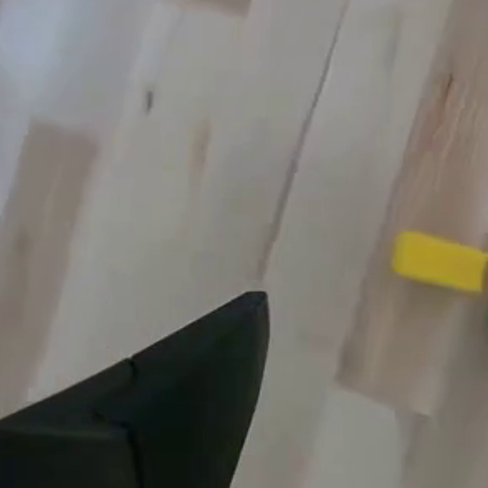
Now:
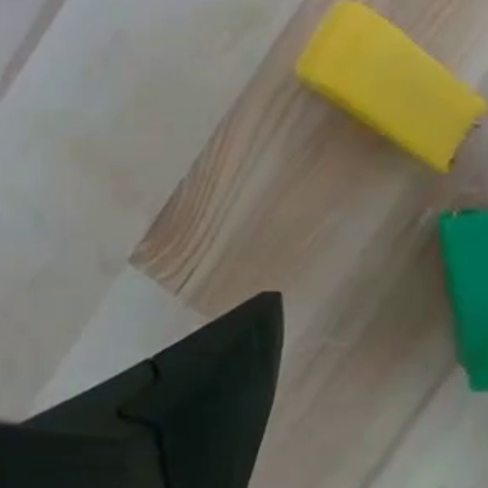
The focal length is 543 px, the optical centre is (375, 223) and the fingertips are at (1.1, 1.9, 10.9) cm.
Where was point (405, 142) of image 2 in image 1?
[455, 286]
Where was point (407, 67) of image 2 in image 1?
[445, 253]
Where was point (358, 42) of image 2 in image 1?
[417, 251]
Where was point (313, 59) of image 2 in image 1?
[398, 266]
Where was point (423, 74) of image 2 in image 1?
[453, 252]
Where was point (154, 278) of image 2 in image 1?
[351, 387]
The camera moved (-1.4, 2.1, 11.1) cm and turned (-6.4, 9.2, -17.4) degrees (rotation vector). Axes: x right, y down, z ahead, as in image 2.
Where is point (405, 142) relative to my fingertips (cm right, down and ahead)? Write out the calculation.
In image 1: (455, 286)
Lens distortion: small
With the camera's turn undone = (455, 286) rotated by (6.4, -9.2, 17.4) degrees = (355, 233)
Disparity in y = 233 - 142 = 91 px
Pixels from centre = 233 - 223 = 10 px
Depth = (focal length * move down - pixels from centre * move ahead) / disparity = (543 * 2.1 - 10 * 11.1) / 91 = (1140.3 - 111) / 91 = 1029.3 / 91 = 11.3 cm
Right of the camera = (x - centre x) * depth / focal length = (405 - 375) * 11.3 / 543 = 0.6 cm
Down from the camera = (y - centre y) * depth / focal length = (142 - 223) * 11.3 / 543 = -1.7 cm
Offset = (right, down, depth) - fingertips = (0.6, -1.7, 11.3) - (1.1, 1.9, 10.9) = (-0.5, -3.6, 0.4) cm
If I closed now, would that point be between the fingertips? no
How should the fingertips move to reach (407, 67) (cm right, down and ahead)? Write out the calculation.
In image 1: (445, 253)
Lens distortion: small
With the camera's turn undone = (445, 253) rotated by (6.4, -9.2, 17.4) degrees = (356, 199)
Disparity in y = 199 - 67 = 132 px
Pixels from centre = 199 - 223 = -24 px
Depth = (focal length * move down - pixels from centre * move ahead) / disparity = (543 * 2.1 - (-24) * 11.1) / 132 = (1140.3 - (-266.4)) / 132 = 1406.7 / 132 = 10.7 cm
Right of the camera = (x - centre x) * depth / focal length = (407 - 375) * 10.7 / 543 = 0.6 cm
Down from the camera = (y - centre y) * depth / focal length = (67 - 223) * 10.7 / 543 = -3.1 cm
Offset = (right, down, depth) - fingertips = (0.6, -3.1, 10.7) - (1.1, 1.9, 10.9) = (-0.5, -5.0, -0.2) cm
If I closed now, would that point be between the fingertips? no
